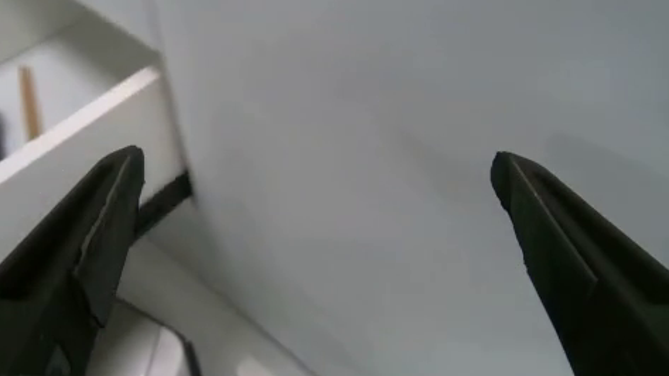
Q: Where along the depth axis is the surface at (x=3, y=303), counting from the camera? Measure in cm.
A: Approx. 6.9 cm
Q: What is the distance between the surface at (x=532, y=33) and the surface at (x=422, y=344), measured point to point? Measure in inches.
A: Approx. 9.8 in
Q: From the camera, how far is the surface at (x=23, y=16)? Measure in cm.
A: Approx. 54.4 cm
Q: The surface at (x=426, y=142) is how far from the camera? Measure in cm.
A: Approx. 21.9 cm
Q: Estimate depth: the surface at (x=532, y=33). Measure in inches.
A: Approx. 6.4 in
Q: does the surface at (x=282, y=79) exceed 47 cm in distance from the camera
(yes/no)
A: No
